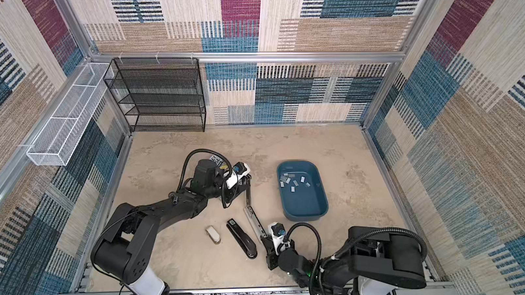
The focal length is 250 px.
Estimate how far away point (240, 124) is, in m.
1.271
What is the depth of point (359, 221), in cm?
92.1
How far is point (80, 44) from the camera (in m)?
0.896
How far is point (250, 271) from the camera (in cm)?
82.1
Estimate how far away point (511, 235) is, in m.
0.609
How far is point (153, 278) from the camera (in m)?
0.605
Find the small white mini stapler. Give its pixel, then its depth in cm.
(212, 232), 86.3 cm
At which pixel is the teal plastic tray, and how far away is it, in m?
(303, 193), 0.979 m
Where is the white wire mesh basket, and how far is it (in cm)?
(54, 145), 71.4 cm
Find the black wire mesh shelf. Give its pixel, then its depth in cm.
(154, 94), 112.6 cm
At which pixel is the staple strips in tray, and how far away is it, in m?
(286, 177), 1.030 m
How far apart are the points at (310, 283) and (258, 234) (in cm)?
26.8
